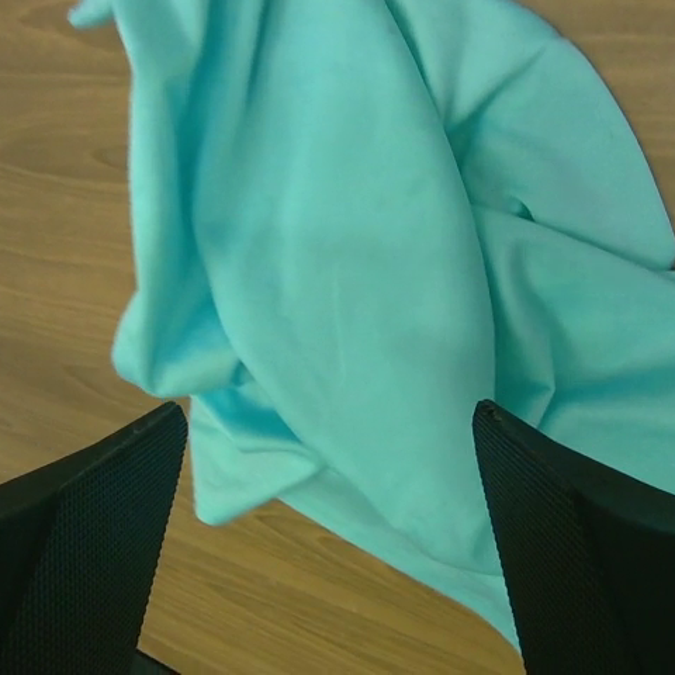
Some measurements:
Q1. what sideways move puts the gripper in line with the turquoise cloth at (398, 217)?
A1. Right: 2.7 cm

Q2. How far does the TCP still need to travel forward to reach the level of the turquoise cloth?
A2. 9.8 cm

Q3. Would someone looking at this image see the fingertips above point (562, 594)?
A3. Yes

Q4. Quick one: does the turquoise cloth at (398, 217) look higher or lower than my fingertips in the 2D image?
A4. Higher

